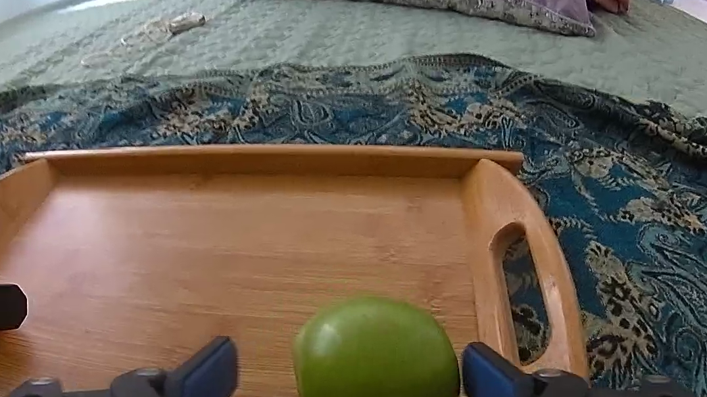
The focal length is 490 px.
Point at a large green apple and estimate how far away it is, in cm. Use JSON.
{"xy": [377, 371], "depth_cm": 12.1}
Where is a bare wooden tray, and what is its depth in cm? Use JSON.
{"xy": [139, 255], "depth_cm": 25.9}
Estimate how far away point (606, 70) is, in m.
0.520
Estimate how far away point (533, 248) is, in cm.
21.1
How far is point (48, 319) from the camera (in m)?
0.220
